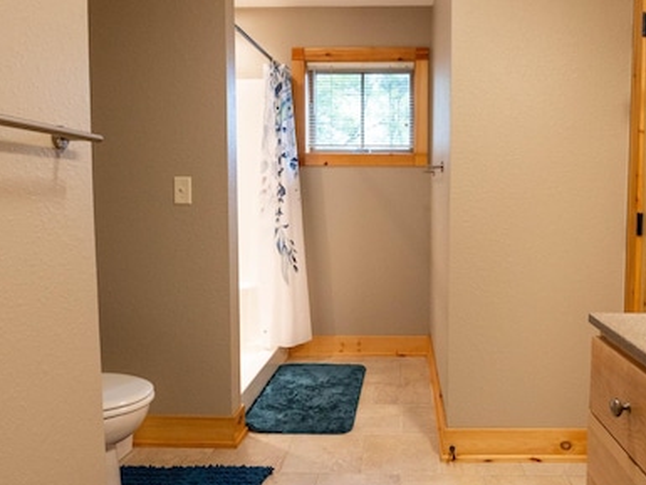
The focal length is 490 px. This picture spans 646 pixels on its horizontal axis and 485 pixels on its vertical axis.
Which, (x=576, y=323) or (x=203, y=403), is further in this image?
(x=203, y=403)

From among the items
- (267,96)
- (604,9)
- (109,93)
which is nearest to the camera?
(604,9)

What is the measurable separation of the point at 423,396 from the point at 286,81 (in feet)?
6.87

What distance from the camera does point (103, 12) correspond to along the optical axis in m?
2.25

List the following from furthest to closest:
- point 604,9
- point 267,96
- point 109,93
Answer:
point 267,96
point 109,93
point 604,9

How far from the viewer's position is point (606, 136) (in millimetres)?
1877

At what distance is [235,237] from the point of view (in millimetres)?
2368

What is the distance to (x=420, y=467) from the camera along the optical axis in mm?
2064

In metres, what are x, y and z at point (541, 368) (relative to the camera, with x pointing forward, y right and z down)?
(2.02, 0.93, 0.54)

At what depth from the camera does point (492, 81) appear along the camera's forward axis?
6.30 feet

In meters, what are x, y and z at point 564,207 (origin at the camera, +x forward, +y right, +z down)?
(1.94, 1.01, -0.15)

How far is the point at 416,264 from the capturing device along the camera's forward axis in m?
3.39

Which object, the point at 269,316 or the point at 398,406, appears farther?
the point at 269,316

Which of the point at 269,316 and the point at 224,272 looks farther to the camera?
the point at 269,316

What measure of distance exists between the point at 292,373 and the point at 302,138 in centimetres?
156

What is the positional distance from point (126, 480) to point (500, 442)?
1.53 metres

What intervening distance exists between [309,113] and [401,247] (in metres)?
1.14

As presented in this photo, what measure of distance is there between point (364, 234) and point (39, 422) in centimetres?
262

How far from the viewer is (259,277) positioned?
11.1 ft

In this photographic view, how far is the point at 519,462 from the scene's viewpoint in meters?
2.04

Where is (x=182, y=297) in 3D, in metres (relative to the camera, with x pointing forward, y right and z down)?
(2.33, -0.61, 0.24)

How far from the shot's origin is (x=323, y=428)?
2.46 meters

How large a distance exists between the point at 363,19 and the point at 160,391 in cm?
258
